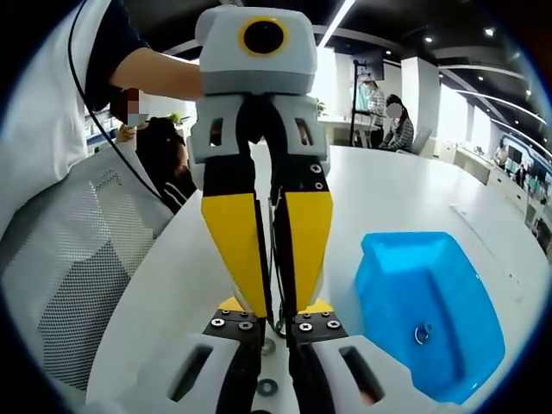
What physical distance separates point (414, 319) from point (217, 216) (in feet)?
0.612

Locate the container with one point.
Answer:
(431, 303)

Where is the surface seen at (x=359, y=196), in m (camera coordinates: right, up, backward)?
(0.154, 0.030, -0.318)

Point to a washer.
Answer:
(421,332)

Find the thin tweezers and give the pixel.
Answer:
(275, 258)

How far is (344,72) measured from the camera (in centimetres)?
293.2

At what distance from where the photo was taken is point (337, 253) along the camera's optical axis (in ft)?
0.659

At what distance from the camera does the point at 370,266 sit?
0.419ft

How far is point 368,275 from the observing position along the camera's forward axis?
0.130 m

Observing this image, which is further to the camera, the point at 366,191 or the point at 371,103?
the point at 371,103

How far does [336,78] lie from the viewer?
303.6 centimetres

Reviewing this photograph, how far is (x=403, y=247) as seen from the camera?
14.5cm

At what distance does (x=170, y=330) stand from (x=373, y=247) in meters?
0.190

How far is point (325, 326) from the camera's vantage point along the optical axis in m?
0.070

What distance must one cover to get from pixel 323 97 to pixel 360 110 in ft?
7.619

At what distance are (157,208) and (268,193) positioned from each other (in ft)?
0.650

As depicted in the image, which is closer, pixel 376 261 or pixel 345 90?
pixel 376 261

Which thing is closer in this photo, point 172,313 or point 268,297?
point 268,297

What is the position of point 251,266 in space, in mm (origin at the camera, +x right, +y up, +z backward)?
(-9, -19, -62)

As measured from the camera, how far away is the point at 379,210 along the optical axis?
10.88 inches
